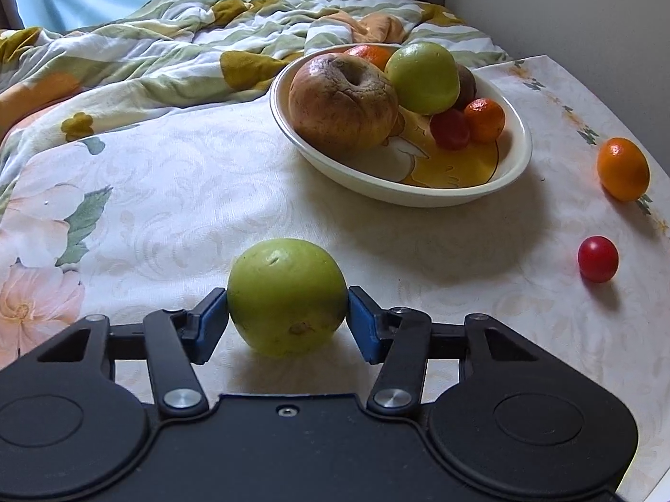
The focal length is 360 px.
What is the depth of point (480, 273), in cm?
17.9
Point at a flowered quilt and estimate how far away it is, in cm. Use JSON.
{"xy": [15, 197], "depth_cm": 22.9}
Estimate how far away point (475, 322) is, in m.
0.09
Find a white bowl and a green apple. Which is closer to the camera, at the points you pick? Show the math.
White bowl: pixel (514, 144), depth ≈ 21.7 cm
Green apple: pixel (286, 289), depth ≈ 12.5 cm
Comparison: 12.5 < 21.7
Closer to the camera: green apple
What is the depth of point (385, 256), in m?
0.19
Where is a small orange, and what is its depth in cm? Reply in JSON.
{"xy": [485, 117], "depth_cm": 22.3}
